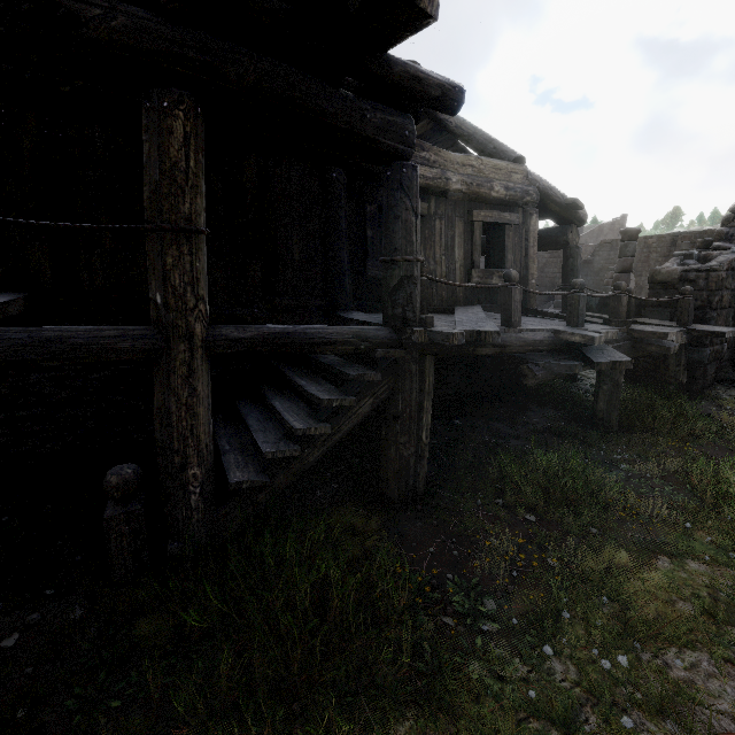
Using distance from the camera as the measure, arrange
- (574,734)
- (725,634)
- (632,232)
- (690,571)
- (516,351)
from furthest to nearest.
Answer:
(632,232) > (516,351) > (690,571) > (725,634) > (574,734)

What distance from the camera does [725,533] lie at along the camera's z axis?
3.69 metres

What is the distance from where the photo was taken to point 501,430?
22.3ft

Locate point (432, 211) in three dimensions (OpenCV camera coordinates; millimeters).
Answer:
(1215, -2914, 6883)

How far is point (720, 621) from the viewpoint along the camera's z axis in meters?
2.80

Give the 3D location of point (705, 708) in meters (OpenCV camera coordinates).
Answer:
(2.04, 2.06, 2.22)

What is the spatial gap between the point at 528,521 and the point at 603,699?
1.99 metres

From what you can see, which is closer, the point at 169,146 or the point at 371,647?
the point at 371,647

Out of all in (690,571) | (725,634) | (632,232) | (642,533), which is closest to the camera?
(725,634)

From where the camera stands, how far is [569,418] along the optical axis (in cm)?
753

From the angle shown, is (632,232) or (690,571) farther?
(632,232)

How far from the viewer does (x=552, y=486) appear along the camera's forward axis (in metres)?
4.48

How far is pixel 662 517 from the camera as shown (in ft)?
13.9

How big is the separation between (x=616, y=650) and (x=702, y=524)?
2.47 meters

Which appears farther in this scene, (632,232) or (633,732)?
(632,232)

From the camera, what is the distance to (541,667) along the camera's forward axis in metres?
2.52

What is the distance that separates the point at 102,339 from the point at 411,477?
3.40 m

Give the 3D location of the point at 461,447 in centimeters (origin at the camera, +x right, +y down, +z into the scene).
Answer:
(145, 124, 571)

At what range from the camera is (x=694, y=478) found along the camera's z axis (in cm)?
498

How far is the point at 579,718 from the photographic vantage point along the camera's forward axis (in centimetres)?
217

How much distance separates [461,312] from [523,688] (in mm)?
4736

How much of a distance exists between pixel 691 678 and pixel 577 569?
38.9 inches

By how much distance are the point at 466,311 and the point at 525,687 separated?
492 cm
